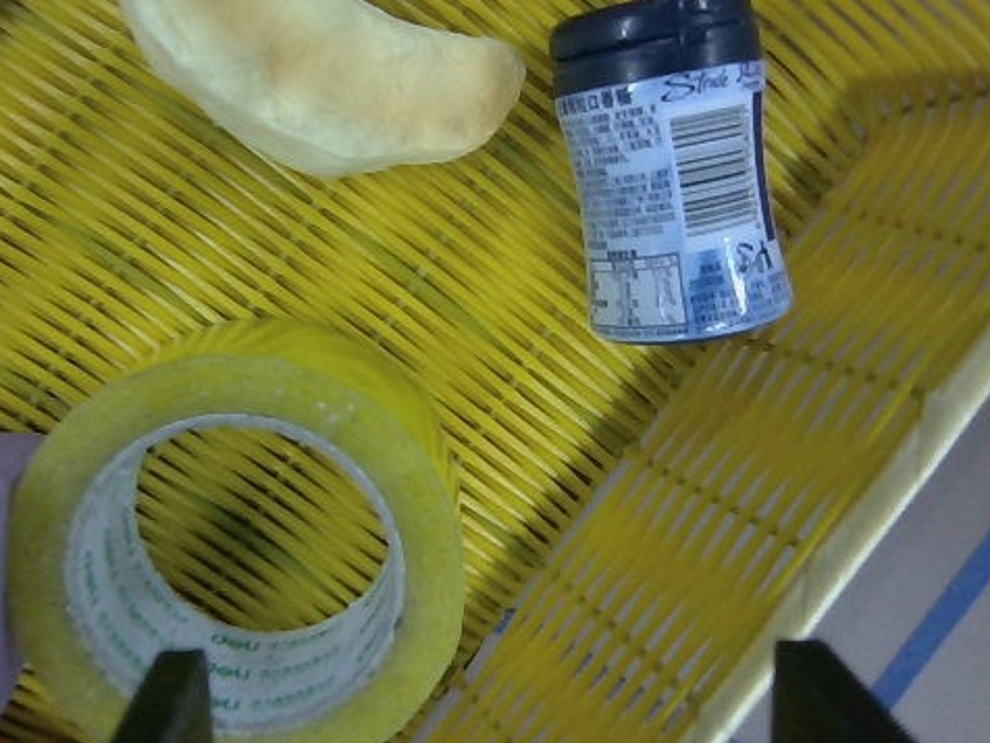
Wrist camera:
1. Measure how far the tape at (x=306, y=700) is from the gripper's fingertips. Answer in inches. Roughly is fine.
4
